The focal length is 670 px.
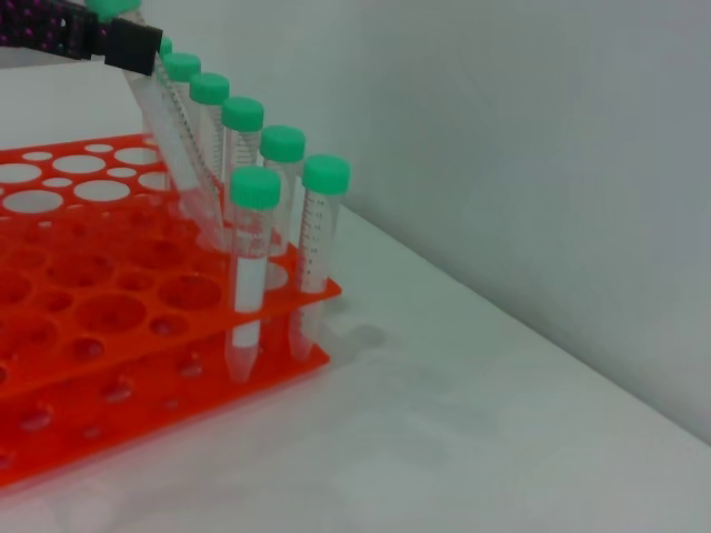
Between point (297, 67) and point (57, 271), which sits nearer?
point (57, 271)

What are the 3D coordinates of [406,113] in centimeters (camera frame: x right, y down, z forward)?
(3.0, -10.6, 46.4)

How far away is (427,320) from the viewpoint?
0.423m

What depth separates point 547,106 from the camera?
0.382 meters

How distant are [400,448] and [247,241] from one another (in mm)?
127

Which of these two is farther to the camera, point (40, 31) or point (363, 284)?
point (363, 284)

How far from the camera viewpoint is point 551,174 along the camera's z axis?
1.293 ft

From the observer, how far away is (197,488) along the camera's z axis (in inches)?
11.46

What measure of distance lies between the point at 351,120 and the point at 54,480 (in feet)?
1.058

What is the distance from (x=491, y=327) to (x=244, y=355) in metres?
0.173

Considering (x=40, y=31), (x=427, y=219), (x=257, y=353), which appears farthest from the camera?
(x=427, y=219)

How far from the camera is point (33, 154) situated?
40.4 centimetres

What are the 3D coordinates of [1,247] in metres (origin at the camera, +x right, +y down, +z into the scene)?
(-0.171, -0.010, 0.321)

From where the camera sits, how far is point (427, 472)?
319mm

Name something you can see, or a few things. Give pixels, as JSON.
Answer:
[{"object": "test tube", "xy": [179, 138]}]

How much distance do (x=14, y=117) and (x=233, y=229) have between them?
0.378m

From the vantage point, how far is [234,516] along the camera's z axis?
28.2 centimetres

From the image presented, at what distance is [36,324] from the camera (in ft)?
0.925
